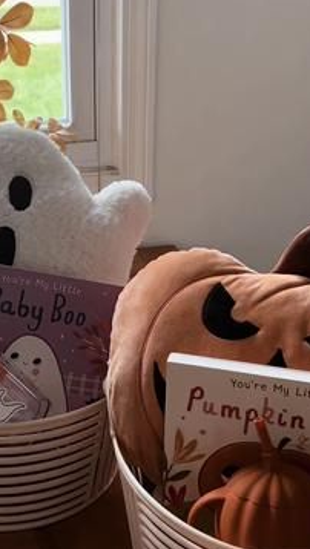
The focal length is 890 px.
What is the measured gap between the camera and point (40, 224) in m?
0.77

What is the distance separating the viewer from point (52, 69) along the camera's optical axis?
4.43ft

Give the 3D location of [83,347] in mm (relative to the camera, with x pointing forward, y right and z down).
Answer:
(751, -60, 62)

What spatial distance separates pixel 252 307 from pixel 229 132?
2.49 feet

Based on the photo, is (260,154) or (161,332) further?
(260,154)

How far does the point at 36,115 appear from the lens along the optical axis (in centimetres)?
136

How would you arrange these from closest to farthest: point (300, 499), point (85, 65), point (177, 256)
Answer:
1. point (300, 499)
2. point (177, 256)
3. point (85, 65)

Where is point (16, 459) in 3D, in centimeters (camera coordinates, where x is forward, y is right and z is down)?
(72, -11, 15)

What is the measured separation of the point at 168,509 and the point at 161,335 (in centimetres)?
13

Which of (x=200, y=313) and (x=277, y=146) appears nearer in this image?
(x=200, y=313)

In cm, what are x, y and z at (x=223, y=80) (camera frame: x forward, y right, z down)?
(134, 10, -29)

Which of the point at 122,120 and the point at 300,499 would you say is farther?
the point at 122,120

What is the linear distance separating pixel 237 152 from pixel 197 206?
0.34 ft

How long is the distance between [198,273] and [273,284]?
0.06 m

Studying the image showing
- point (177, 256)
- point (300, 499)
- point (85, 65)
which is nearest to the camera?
point (300, 499)

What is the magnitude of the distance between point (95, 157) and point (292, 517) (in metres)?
0.87

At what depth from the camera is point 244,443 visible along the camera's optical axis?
63cm

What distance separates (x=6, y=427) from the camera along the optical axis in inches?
27.8

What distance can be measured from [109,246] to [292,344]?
0.22 meters

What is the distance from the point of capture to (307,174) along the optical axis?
1.45 meters

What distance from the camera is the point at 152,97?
1.32 m

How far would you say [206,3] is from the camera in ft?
4.24

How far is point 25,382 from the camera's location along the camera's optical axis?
0.74 meters
